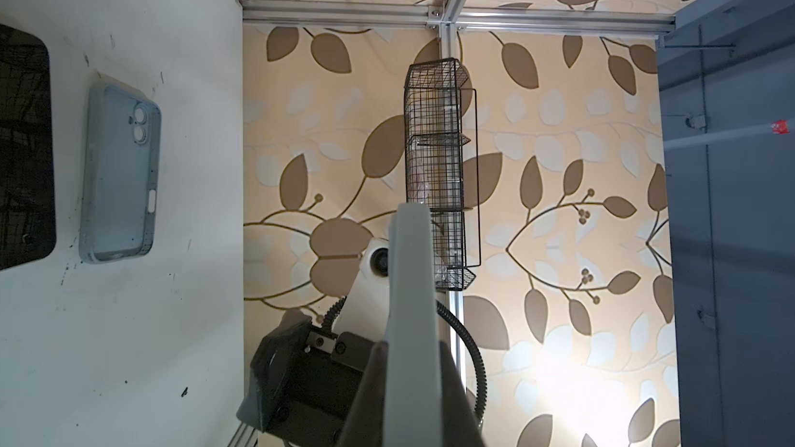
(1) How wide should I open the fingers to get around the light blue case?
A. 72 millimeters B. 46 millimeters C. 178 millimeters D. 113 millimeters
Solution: A.
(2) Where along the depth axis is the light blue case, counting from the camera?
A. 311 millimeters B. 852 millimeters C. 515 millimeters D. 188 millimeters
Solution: A.
